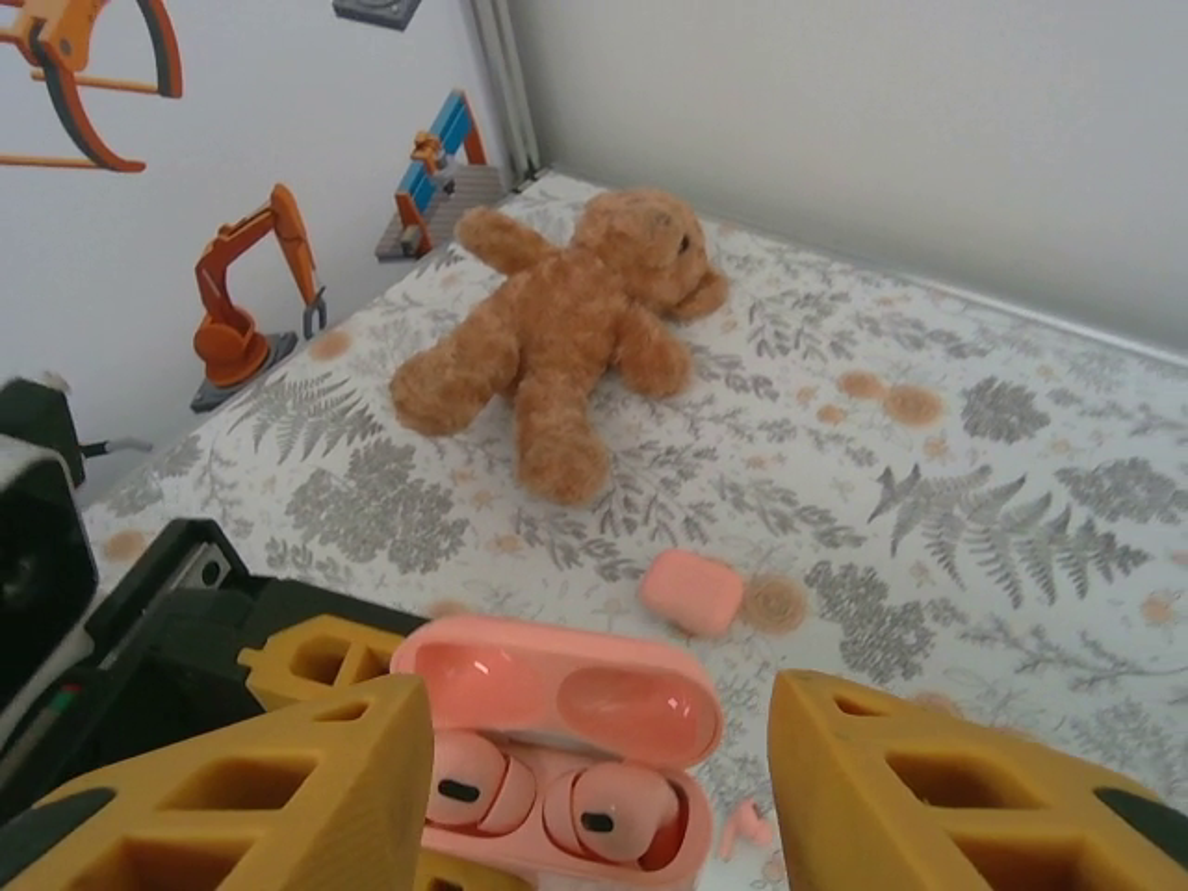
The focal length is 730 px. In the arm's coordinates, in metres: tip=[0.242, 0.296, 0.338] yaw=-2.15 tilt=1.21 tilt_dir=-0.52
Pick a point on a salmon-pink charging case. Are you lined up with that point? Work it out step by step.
Salmon-pink charging case: at (570, 700)
Going straight down, the gripper lands at: (637, 803)
Offset right in the picture ≈ -0.011 m
Offset up in the picture ≈ 0.017 m
Picture right, in the arm's axes = (cos(yaw), sin(yaw)) = (cos(-2.15), sin(-2.15)) = (-0.547, -0.837)
Picture up, in the arm's axes = (-sin(yaw), cos(yaw)) = (0.837, -0.547)
Move = offset right · picture right + offset up · picture up = -0.011 · (-0.547, -0.837) + 0.017 · (0.837, -0.547) = (0.020, 0.000) m
New position = tip + move = (0.242, 0.296) + (0.020, 0.000) = (0.262, 0.296) m
Length of the move = √(0.020² + 0.000²) = 0.02000 m
Lined up (within 0.02 m)? 0.02000 ≥ 0.02, so no
